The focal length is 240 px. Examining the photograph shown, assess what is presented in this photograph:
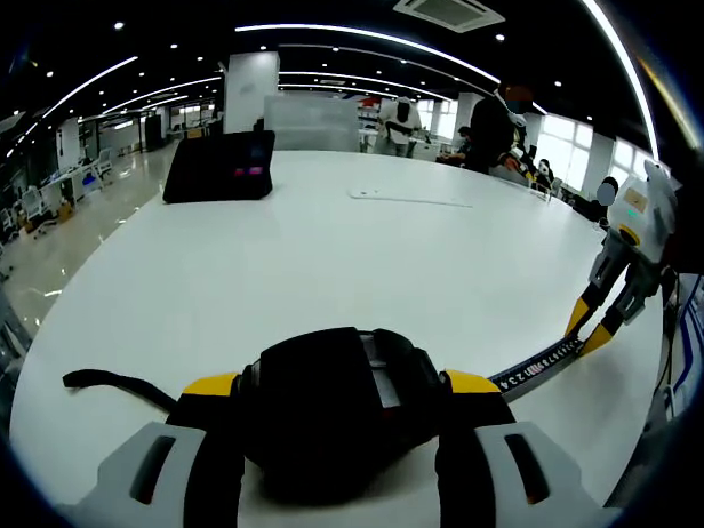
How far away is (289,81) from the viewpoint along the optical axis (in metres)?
4.964

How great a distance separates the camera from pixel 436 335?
0.196m

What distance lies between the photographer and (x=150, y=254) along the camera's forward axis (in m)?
0.241

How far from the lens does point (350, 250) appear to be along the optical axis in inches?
11.67

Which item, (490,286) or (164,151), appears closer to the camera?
(490,286)

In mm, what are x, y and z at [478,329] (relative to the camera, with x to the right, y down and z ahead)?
(122, 63, 204)

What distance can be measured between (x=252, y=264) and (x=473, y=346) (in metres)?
0.239

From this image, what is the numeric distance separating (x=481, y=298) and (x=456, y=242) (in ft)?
0.434

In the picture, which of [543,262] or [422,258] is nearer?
[422,258]

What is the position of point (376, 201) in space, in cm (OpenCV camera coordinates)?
(4.8, -12.2, 46.1)

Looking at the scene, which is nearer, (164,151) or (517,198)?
(517,198)

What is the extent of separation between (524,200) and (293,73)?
6.569 metres

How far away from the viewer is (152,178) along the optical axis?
2.963 meters

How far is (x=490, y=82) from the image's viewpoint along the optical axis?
391.8cm

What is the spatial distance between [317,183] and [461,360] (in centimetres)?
47.4

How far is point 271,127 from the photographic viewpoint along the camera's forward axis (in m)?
0.960

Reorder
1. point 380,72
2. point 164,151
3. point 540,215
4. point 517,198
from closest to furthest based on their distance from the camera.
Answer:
point 540,215 < point 517,198 < point 164,151 < point 380,72

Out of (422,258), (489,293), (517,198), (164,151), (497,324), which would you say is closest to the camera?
(497,324)

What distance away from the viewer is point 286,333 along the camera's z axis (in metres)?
0.182

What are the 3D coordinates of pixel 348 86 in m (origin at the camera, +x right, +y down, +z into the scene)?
(-0.087, -4.729, 5.177)

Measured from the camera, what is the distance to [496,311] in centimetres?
22.7

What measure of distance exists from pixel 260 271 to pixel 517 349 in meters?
0.273

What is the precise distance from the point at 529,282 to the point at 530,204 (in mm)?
761
